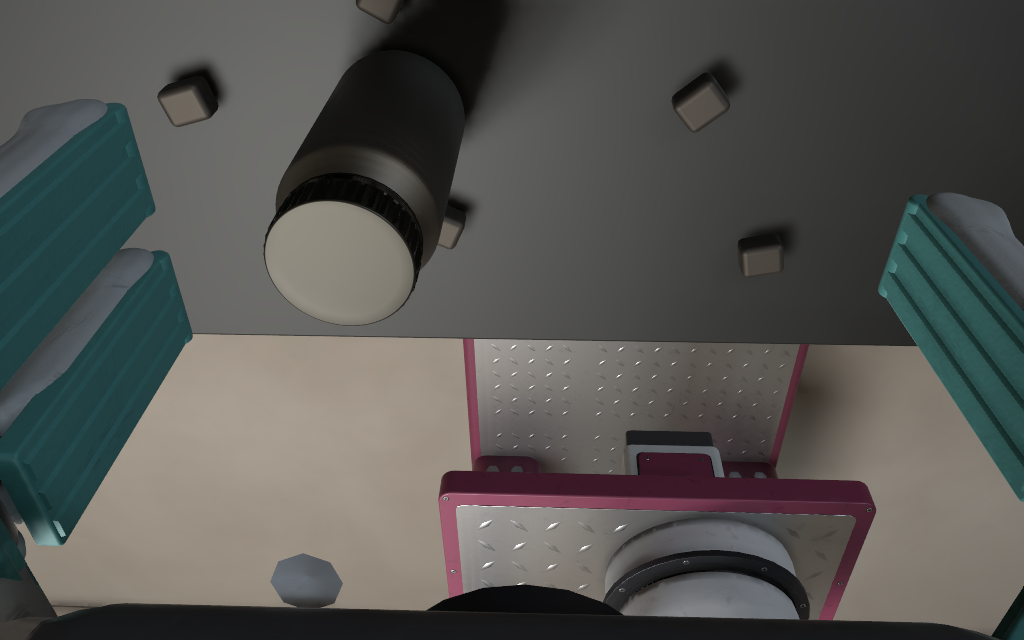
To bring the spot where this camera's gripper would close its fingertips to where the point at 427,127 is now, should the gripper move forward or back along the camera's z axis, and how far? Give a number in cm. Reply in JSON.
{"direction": "forward", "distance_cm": 25.1}

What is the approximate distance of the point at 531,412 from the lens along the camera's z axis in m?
1.327

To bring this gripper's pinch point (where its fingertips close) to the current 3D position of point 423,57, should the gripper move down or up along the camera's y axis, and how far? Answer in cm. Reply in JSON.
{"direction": "up", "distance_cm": 13.0}

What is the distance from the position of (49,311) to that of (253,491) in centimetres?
188.3

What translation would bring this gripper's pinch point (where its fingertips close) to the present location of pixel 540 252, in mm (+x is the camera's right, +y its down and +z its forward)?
(16, -30, 384)

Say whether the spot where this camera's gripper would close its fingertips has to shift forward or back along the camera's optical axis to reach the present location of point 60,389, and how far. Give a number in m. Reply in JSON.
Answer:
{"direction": "back", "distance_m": 0.025}

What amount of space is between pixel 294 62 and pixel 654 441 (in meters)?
0.564

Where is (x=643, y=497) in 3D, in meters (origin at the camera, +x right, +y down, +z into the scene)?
(0.105, 0.141, 0.633)

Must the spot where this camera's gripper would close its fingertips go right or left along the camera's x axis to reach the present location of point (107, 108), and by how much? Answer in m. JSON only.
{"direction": "left", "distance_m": 0.062}

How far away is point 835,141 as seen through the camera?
0.460 m

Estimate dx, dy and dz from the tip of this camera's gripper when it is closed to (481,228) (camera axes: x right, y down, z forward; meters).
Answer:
(-0.022, -0.044, 0.375)

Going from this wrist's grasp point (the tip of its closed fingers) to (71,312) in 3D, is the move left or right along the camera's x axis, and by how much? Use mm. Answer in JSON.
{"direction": "left", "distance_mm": 69}

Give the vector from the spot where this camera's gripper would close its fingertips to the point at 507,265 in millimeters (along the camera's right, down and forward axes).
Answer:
(-5, -22, 392)

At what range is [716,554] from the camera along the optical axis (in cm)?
60.7

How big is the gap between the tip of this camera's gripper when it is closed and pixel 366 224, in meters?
0.200

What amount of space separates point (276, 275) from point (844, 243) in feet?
1.153

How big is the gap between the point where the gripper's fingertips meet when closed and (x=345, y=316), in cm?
23.1

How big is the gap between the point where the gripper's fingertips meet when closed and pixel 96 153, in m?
0.065

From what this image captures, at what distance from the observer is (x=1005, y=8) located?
0.411 metres

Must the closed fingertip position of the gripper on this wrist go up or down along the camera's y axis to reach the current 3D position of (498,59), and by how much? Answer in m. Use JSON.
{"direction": "up", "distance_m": 0.130}
